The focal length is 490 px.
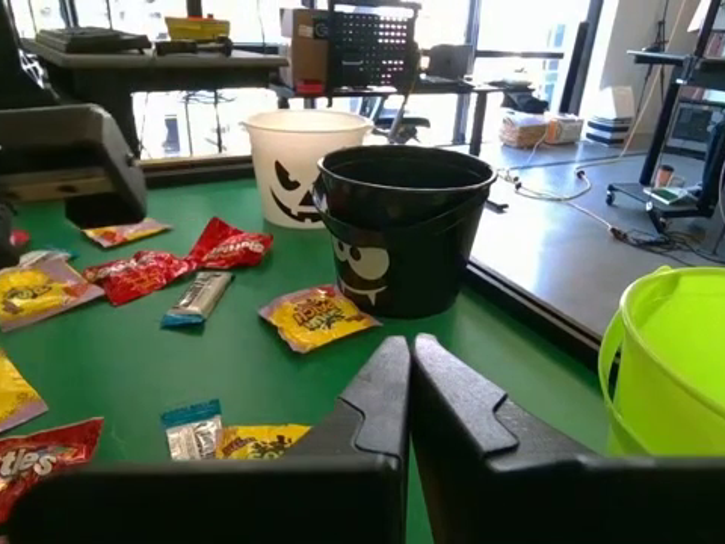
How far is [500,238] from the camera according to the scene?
290.9 cm

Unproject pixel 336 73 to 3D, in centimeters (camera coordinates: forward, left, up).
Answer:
(221.0, 11.8, 89.0)

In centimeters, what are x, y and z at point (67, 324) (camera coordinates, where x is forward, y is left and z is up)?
(38.4, 23.1, -4.1)

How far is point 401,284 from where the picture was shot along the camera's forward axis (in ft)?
1.293

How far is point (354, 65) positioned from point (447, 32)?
193.3cm

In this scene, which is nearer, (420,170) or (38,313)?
(38,313)

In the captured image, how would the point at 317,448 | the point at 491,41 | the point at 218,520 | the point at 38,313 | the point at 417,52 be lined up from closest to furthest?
the point at 218,520
the point at 317,448
the point at 38,313
the point at 417,52
the point at 491,41

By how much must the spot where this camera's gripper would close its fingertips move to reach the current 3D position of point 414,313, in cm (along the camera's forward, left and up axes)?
(30.3, -3.2, -1.6)

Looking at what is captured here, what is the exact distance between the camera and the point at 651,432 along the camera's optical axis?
183 millimetres

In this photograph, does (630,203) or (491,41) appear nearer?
(630,203)

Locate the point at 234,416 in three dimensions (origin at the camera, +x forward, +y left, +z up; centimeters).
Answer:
(30.3, 7.8, -8.9)

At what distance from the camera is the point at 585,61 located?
185.76 inches

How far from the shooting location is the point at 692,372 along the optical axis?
0.258m

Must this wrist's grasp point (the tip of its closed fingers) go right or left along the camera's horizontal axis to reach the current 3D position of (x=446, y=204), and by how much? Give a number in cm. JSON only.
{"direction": "right", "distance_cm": 4.9}

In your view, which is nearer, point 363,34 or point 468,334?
point 468,334

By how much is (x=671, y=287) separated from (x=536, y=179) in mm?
3996

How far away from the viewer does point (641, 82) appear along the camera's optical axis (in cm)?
499.2

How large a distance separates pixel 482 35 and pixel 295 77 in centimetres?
268.2

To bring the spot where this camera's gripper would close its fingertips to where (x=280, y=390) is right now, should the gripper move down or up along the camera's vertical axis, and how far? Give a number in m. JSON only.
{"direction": "down", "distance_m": 0.059}

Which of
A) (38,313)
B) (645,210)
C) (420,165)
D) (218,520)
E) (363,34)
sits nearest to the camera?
(218,520)

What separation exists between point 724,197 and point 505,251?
1391mm

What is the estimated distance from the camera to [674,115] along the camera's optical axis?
339.8cm

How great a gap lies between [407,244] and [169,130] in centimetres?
314.0

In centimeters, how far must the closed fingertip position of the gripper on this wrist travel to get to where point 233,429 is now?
20.3

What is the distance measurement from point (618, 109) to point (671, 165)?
150.0 cm

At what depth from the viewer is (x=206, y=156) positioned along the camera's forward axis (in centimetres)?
79.4

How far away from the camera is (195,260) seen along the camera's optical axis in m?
0.480
